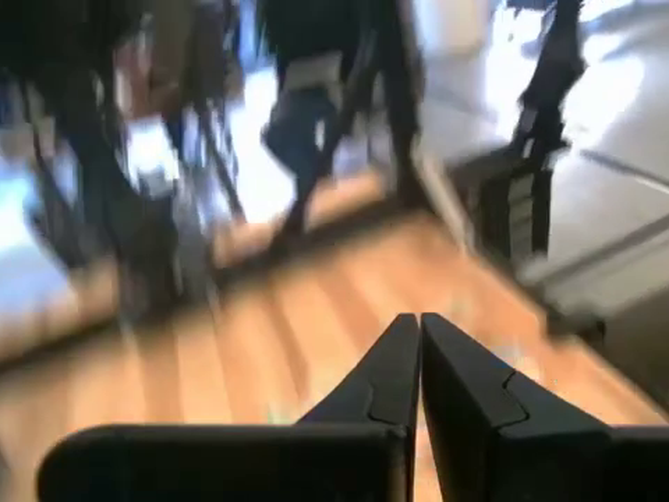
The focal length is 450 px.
> Report the depth difference of point [609, 67] with respect to point [2, 386]. Use centimeters. Digits only.
243.6
> Based on this photo, what's the distance between point [166, 218] and point [609, 67] (centimeters)? Digits only.
349.0
> Checking: how far is point [121, 399] from my camera right now (centimeters)? Digits only.
51.4
> In three-dimensional space, how far apart are point [372, 115] and point [383, 45] (centimeters)? Digits only.
8.4
> From this vantage point, how far off is point [166, 218] (centimeters)? Digits only.
60.8
> what is distance of point [372, 115] to the camera
Use centimeters. Digits only.
57.7
> What's the z-distance of point [460, 478] from the camera (centimeters)? Digits only.
7.1
> Check whether the distance from the camera to point [383, 45] exceeds 70 cm. True or false?
false
